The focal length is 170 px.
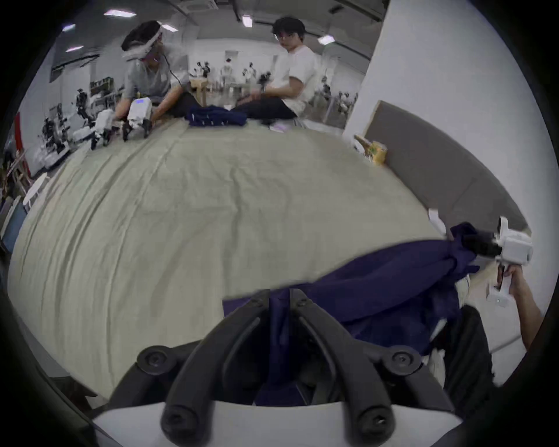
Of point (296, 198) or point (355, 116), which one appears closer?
point (296, 198)

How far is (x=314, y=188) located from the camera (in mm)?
453

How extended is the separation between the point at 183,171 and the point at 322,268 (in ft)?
1.369

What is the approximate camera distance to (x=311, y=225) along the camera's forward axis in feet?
1.160

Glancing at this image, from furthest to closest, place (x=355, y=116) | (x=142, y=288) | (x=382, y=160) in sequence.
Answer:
1. (x=355, y=116)
2. (x=382, y=160)
3. (x=142, y=288)

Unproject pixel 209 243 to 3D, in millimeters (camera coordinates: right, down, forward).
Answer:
(-123, 34, 273)

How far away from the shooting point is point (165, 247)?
24.5 cm

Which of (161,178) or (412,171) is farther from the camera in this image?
(412,171)

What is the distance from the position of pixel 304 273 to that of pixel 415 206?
67.5 centimetres

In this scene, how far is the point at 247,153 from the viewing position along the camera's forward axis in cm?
51.5

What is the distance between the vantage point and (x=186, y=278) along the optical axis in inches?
8.80

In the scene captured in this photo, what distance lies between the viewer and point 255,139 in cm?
61.3

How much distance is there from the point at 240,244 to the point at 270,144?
0.476 meters

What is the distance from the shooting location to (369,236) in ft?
1.226

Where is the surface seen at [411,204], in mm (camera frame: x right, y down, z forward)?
(586, -86, 582)

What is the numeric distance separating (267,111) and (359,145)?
2.007ft

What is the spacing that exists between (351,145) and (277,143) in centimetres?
55.5

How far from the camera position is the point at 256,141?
1.975 feet

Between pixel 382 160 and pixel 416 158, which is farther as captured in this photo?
pixel 382 160

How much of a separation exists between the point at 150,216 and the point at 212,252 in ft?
0.542

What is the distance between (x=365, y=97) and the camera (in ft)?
3.397

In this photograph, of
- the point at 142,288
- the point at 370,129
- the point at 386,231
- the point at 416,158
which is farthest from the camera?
the point at 370,129

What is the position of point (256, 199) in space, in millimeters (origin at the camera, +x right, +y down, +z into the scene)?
(-54, -57, 370)
